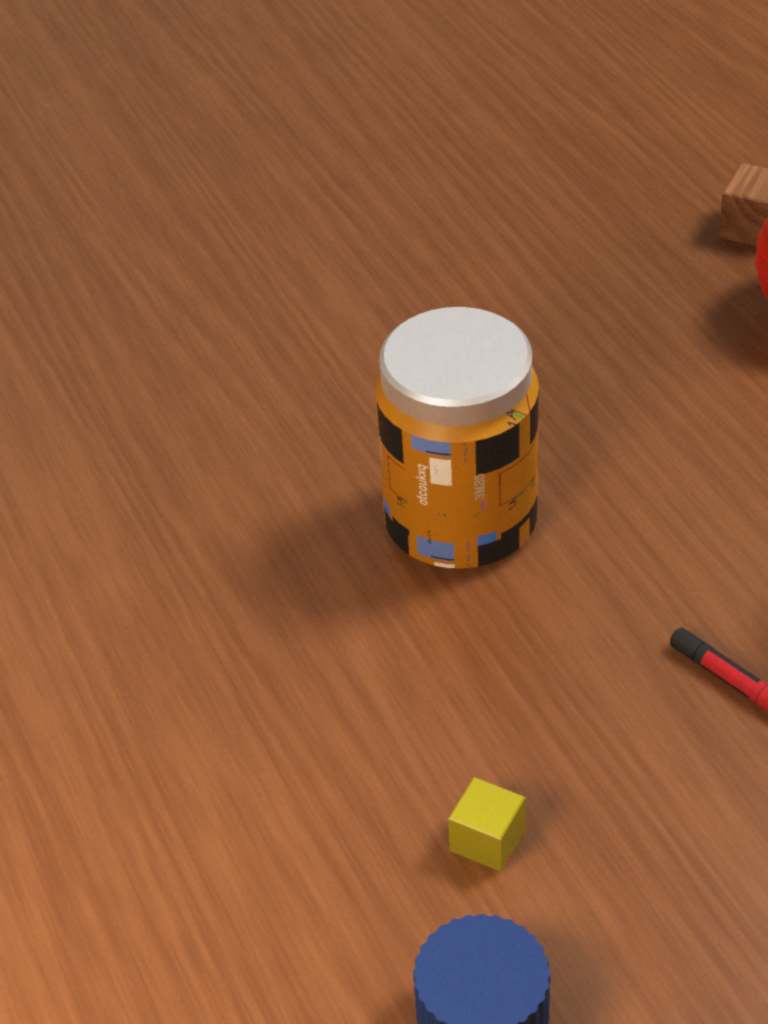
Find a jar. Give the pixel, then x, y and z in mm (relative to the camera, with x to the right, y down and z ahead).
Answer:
[458, 437], at (32, -32, 812)

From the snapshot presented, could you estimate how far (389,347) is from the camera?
82.8cm

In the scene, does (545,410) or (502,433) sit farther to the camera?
(545,410)

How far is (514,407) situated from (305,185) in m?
0.327

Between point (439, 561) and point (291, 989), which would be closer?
point (291, 989)

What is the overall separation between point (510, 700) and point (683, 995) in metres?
0.156

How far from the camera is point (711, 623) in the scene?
84.4 centimetres

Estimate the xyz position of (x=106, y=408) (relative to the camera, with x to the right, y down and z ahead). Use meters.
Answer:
(-0.141, -0.053, 0.967)

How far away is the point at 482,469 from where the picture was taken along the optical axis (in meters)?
0.826

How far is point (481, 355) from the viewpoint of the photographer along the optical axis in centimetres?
82.1

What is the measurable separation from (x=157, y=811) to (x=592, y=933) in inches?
7.30

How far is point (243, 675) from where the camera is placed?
0.836m

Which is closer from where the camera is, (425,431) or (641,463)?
(425,431)

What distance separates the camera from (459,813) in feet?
2.461

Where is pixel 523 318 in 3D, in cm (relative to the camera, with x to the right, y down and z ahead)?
(7.3, -10.2, 100.1)

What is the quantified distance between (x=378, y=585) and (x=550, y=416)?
140 millimetres

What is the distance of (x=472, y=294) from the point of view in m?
1.018

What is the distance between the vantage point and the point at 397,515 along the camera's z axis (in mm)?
864
